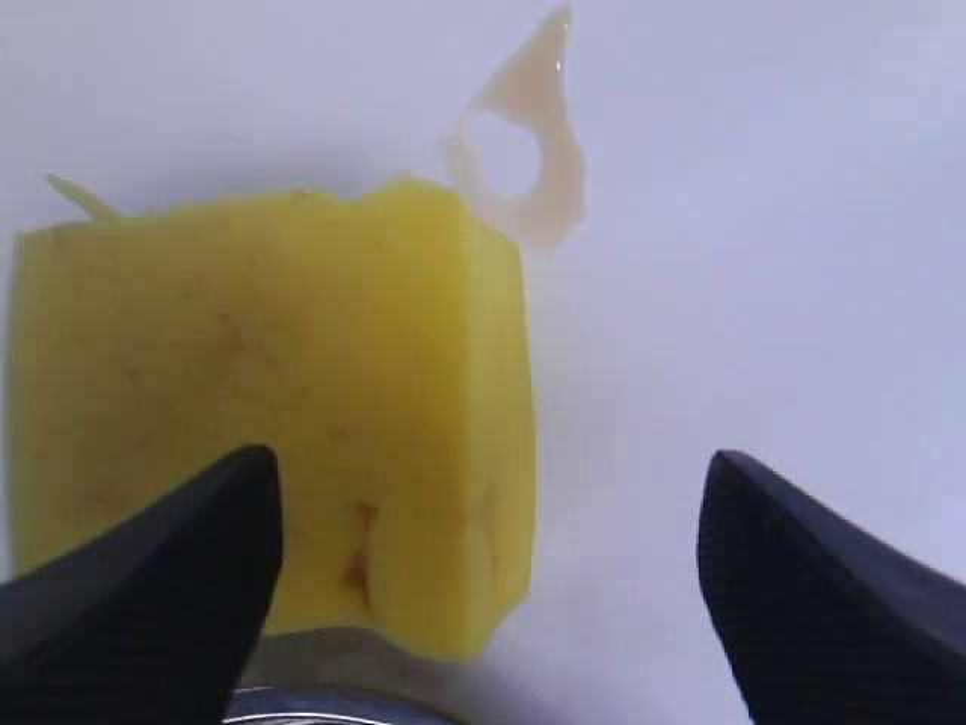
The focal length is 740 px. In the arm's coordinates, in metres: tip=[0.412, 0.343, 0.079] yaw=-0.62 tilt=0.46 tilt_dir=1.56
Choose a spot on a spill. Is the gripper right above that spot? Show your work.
Spill: at (530, 150)
Spot straight below the gripper: (570, 458)
Error right in the image ~ -0.013 m
Error up in the image ~ 0.089 m
Image right, in the arm's axes = (cos(yaw), sin(yaw)) = (cos(-0.62), sin(-0.62)) = (0.814, -0.581)
Image up, in the arm's axes = (-sin(yaw), cos(yaw)) = (0.581, 0.814)
Move = error right * image right + error up * image up = -0.013 * (0.814, -0.581) + 0.089 * (0.581, 0.814) = (0.041, 0.080) m
New position = tip + move = (0.412, 0.343) + (0.041, 0.080) = (0.453, 0.423) m
Length of the move = sqrt(0.041**2 + 0.080**2) = 0.090 m
Lined up (within 0.02 m)? 0.090 >= 0.02, so no
